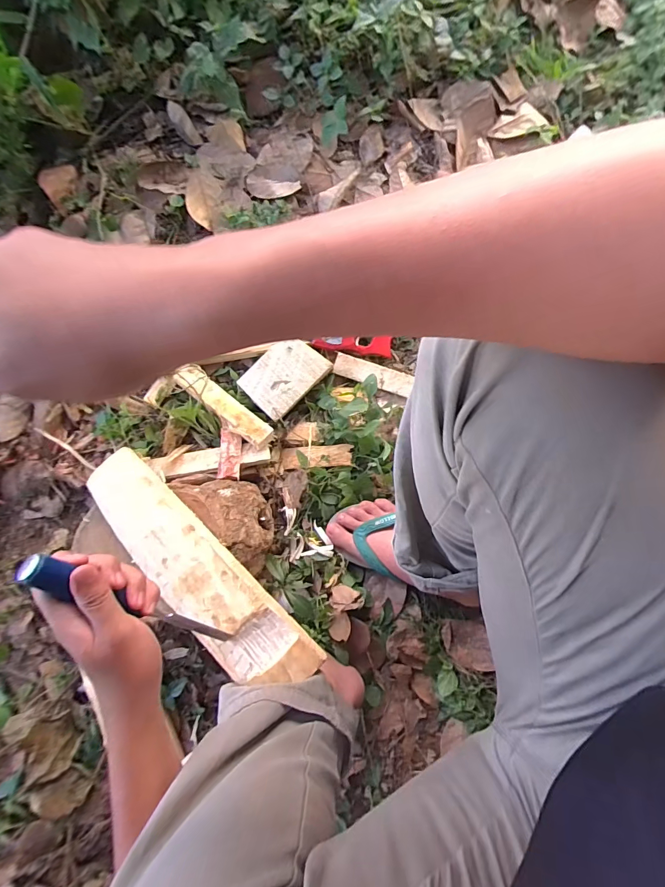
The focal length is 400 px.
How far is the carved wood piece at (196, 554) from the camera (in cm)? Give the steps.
Edge pixels: (94, 469), (305, 680)
Actual span ≈ 35.1 cm
Span in the image = √((305 − 94)² + (680 − 469)²) = 298 px
Distance = focal length × actual span / span in the image = 400 × 35.1 / 298 = 47.1 cm
